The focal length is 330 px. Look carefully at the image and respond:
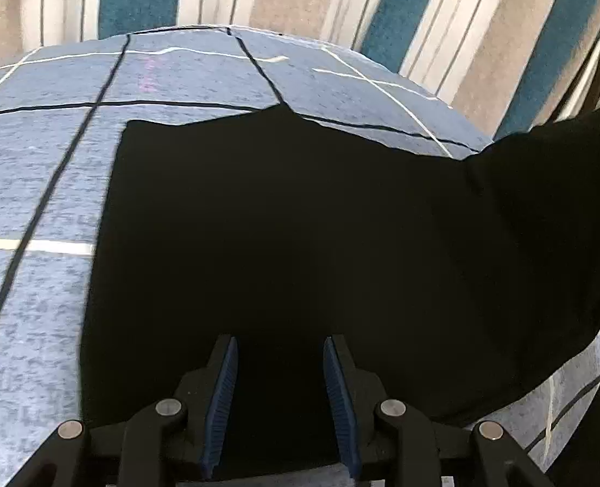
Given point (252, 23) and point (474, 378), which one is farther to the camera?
point (252, 23)

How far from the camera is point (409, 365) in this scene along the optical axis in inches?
5.36

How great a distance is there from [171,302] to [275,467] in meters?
0.077

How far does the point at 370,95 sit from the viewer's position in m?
0.362

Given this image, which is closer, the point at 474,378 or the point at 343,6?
the point at 474,378

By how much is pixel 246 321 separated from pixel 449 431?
0.087 metres

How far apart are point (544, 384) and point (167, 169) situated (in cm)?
27.1

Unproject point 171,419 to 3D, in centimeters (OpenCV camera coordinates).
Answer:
(-3.0, 4.2, 6.8)

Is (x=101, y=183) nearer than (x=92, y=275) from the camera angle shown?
No

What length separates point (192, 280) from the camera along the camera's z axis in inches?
5.33

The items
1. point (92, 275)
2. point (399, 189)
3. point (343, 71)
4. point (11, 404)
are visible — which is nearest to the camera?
point (11, 404)

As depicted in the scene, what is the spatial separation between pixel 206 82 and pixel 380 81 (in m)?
0.270

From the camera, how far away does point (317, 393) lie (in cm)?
12.0

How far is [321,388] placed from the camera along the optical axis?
0.122 m

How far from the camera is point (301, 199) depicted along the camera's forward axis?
7.13 inches

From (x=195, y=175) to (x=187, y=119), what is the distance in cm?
8.6

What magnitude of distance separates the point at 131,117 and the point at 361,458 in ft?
0.839

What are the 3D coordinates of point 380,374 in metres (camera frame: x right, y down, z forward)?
(0.035, 0.055, 0.131)

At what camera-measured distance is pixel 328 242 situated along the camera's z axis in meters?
0.167

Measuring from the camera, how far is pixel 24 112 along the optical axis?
0.653 feet

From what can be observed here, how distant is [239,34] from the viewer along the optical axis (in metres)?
0.428

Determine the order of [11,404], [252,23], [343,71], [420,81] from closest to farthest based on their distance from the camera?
[11,404] < [343,71] < [252,23] < [420,81]

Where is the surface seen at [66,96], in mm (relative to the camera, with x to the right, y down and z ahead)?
(-208, -137, 227)
